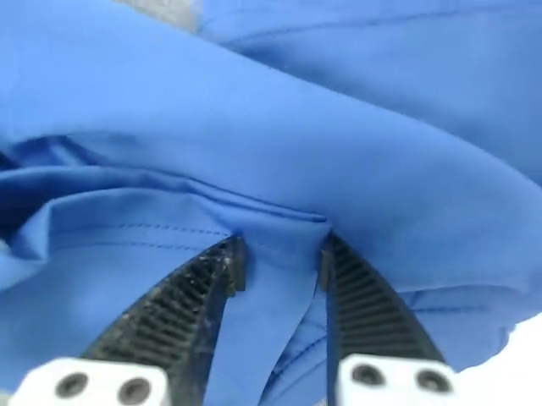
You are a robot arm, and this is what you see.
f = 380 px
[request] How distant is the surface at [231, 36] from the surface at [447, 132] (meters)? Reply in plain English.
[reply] The surface at [447, 132] and the surface at [231, 36] are 0.069 m apart.
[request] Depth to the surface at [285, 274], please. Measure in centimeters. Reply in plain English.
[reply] The z-distance from the camera to the surface at [285, 274] is 13.6 cm.
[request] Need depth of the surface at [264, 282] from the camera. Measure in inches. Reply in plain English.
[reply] The distance between the lens and the surface at [264, 282] is 5.4 in.
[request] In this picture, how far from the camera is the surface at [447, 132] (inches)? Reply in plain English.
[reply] The surface at [447, 132] has a depth from the camera of 4.6 in.
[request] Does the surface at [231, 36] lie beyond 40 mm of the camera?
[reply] Yes.
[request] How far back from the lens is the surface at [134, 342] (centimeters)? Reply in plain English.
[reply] The estimated depth of the surface at [134, 342] from the camera is 8.7 cm.
